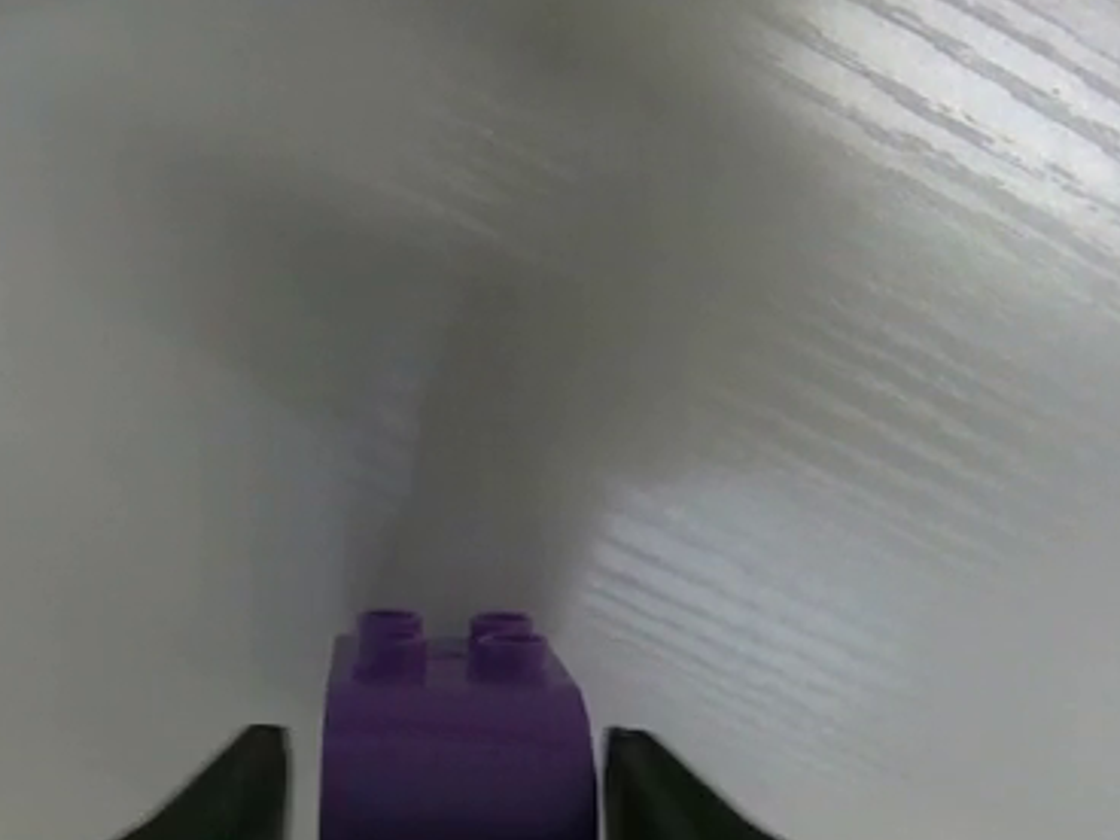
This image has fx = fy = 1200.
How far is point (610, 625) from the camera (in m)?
0.193
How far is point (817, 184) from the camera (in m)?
0.158
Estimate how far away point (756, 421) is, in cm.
17.4
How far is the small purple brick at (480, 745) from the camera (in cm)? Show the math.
Actual span ≈ 3.1 cm
Opposite edges: (324, 745), (591, 745)
Apparent span = 591 - 324 = 267 px
Depth = focal length × actual span / apparent span = 1200 × 3.1 / 267 = 13.9 cm
